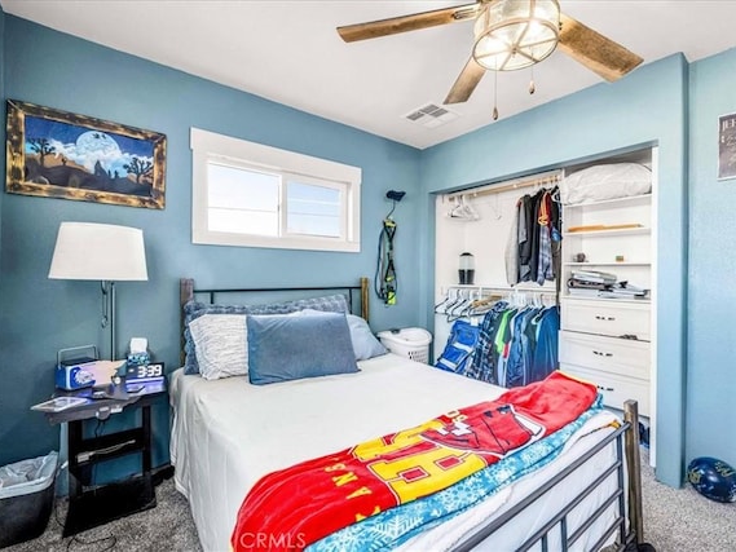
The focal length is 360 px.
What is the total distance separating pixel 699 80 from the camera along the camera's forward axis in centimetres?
216

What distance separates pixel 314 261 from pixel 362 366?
1.08m

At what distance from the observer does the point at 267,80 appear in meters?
2.60

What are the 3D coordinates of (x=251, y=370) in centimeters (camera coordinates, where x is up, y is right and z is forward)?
(-55, -67, 212)

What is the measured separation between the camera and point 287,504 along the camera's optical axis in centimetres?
93

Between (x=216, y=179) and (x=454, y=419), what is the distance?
2.40m

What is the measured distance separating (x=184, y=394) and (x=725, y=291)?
10.5 feet

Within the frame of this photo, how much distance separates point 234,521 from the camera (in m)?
1.21

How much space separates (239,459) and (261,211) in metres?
2.10

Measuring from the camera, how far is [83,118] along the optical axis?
2205mm

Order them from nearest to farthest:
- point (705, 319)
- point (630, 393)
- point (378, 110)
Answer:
point (705, 319) < point (630, 393) < point (378, 110)

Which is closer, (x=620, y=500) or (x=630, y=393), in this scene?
(x=620, y=500)

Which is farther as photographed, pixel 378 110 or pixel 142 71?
pixel 378 110

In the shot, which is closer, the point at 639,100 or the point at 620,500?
the point at 620,500

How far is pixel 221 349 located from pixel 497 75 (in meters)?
2.52

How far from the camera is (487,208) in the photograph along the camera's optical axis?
3.86m

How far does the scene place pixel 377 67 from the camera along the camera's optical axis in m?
2.37

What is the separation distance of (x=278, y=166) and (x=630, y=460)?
289 cm

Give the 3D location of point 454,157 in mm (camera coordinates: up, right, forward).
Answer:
(1182, 869, 3543)

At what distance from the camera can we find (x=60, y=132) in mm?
2150

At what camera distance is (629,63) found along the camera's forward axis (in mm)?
1598

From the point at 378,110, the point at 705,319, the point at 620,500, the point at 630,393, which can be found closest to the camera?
the point at 620,500

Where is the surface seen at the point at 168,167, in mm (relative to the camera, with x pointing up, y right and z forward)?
(725, -1323, 2479)
